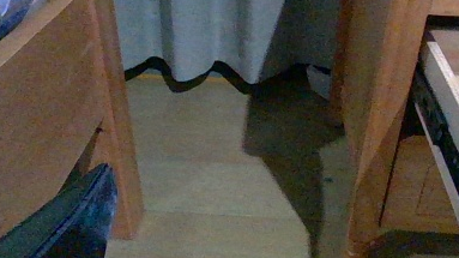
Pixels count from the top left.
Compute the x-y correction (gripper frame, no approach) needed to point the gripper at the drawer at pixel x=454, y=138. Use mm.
Shift 139 mm right and 148 mm down.
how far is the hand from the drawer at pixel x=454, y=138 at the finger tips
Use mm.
Estimated at 298 mm.
